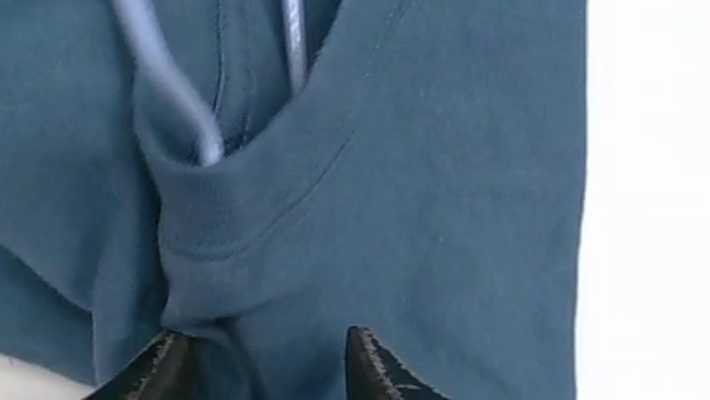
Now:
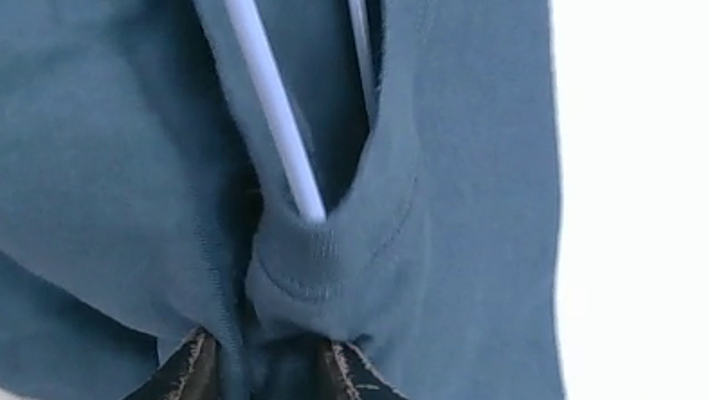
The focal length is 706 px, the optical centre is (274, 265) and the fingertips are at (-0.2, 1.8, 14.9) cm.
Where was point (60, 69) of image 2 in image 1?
[29, 14]
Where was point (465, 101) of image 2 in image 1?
[462, 68]
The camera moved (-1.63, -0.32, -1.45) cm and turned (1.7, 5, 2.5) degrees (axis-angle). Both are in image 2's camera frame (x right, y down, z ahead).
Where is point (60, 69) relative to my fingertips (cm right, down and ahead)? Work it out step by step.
In image 1: (29, 14)
Lens distortion: small
Corrected for the turn = (29, 14) rotated by (-1.7, -5, -2.5) degrees = (-50, 41)
Disparity in x = -50 − 60 = -110 px
Pixels from centre = -50 − 274 = -324 px
Depth = (focal length × move right − pixels from centre × move ahead) / disparity = (706 × (-1.63) − (-324) × (-1.45)) / (-110) = (-1150.78 − 469.8) / (-110) = -1620.58 / (-110) = 14.7 cm
Right of the camera = (x − centre x) × depth / focal length = (60 − 274) × 14.7 / 706 = -4.5 cm
Down from the camera = (y − centre y) × depth / focal length = (69 − 265) × 14.7 / 706 = -4.1 cm
Offset = (right, down, depth) − fingertips = (-4.5, -4.1, 14.7) − (-0.2, 1.8, 14.9) = (-4.3, -5.9, -0.2) cm
Is that point where the fingertips would close? no
